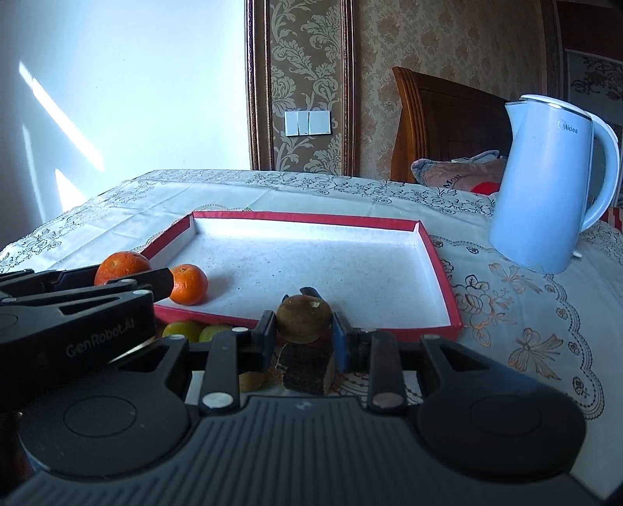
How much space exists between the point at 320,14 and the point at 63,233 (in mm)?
1050

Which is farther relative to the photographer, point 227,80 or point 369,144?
point 369,144

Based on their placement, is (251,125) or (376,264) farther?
(251,125)

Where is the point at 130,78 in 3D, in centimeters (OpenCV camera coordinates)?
(-58.3, -57.0, 73.2)

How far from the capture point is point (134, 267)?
15.3 cm

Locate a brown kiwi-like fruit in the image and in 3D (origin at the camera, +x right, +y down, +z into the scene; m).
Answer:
(303, 318), at (0.001, 0.035, 0.136)

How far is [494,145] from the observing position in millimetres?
1349

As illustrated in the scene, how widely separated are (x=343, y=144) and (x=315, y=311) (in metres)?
1.039

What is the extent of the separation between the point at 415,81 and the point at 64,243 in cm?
134.0

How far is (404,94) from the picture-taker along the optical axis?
1.050m

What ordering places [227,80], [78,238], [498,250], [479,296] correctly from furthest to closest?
[227,80] → [78,238] → [498,250] → [479,296]

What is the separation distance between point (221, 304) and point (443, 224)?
1.158ft

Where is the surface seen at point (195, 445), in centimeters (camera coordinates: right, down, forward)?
(-2.0, 3.6, 4.1)

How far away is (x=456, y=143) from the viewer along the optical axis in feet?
3.949

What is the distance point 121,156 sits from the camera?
2.765 ft

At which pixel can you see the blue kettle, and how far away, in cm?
[545,187], 27.1 cm

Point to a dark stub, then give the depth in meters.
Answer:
(307, 370), 0.175 meters

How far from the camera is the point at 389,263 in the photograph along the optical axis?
327 mm

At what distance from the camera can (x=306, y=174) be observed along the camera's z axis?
0.668 metres

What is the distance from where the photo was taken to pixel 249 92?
847 millimetres
